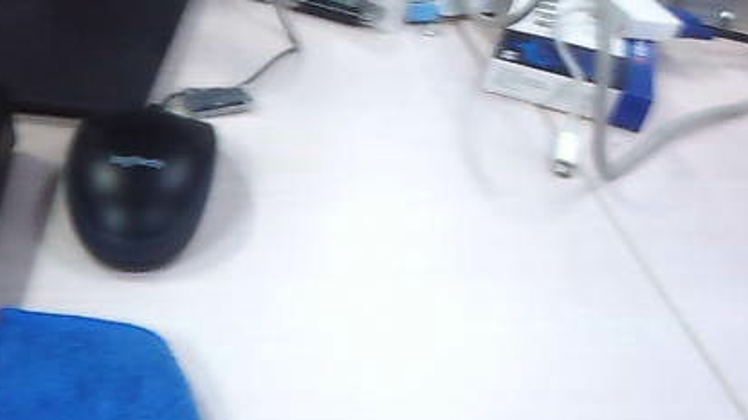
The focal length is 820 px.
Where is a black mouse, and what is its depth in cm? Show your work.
Position in the image: (139, 164)
Edge pixels: (67, 167), (203, 207)
Apparent size = √((203 - 67)² + (207 - 167)²) = 142 px
True size ≈ 5.6 cm
Depth = focal length × true size / apparent size = 820 × 5.6 / 142 = 32.3 cm
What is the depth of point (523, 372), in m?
0.306
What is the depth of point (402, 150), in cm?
42.9
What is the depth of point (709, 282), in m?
0.369
